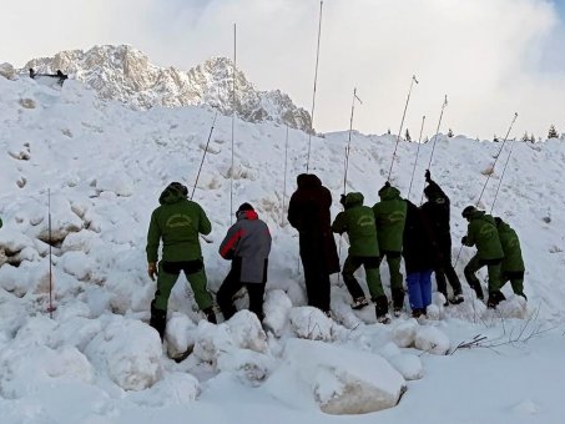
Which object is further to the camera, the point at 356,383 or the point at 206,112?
the point at 206,112

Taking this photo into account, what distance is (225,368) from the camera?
4964 mm

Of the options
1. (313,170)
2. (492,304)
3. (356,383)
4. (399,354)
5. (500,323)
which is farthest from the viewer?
(313,170)

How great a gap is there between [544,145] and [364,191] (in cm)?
971

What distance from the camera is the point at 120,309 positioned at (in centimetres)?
696

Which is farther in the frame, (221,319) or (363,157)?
(363,157)

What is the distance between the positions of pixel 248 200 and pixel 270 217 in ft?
1.75

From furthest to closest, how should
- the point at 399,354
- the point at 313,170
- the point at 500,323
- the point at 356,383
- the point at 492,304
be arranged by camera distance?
1. the point at 313,170
2. the point at 492,304
3. the point at 500,323
4. the point at 399,354
5. the point at 356,383

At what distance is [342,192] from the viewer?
41.8ft

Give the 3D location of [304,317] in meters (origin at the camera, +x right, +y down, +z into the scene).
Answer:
(0.26, 1.20, 6.14)

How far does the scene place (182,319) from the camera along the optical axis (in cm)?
581

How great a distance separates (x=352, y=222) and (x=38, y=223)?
491cm

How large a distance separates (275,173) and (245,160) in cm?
75

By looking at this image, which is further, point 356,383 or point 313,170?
point 313,170

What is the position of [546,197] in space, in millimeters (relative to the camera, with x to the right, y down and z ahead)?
(7685, -417, 15258)

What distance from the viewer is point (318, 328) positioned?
19.7 feet

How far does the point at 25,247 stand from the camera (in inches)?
316

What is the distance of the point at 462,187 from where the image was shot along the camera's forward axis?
15.0 m

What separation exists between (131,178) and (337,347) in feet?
22.9

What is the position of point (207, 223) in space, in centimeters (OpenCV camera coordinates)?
(-92, 15, 672)

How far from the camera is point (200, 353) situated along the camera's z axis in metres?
5.38

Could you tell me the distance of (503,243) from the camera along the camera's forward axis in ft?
29.6

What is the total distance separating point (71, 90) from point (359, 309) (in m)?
10.5
